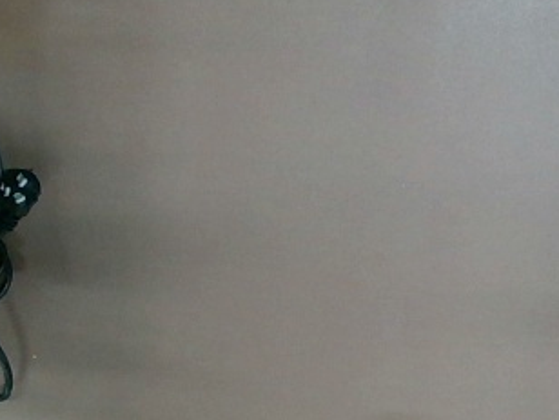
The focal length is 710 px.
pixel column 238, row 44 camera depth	58.9 centimeters
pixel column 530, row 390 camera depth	64.4 centimeters
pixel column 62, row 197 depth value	62.8 centimeters
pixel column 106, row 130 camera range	61.0 centimeters
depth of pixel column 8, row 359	66.4 centimeters
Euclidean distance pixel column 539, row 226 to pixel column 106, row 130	38.6 centimeters
